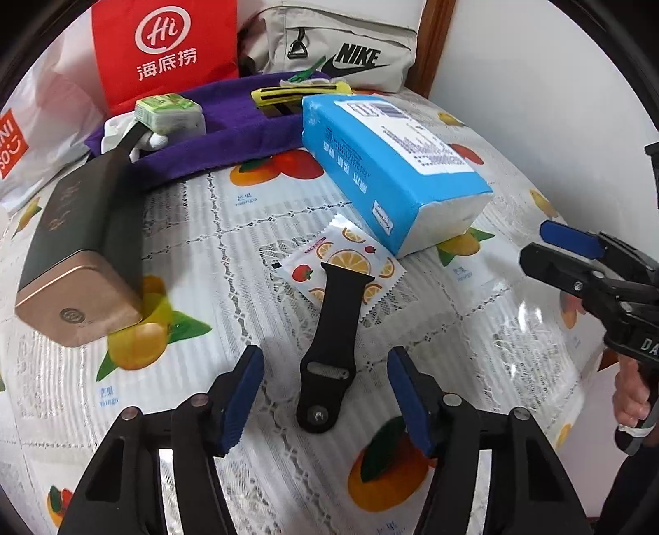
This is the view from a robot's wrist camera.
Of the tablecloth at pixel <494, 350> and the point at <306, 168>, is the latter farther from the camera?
yep
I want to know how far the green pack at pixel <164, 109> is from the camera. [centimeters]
14.9 centimeters
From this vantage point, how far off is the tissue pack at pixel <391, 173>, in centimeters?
13.1 centimeters
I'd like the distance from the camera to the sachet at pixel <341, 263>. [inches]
6.3 inches
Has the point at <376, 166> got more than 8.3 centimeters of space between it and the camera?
yep
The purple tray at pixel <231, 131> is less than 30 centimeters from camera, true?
yep
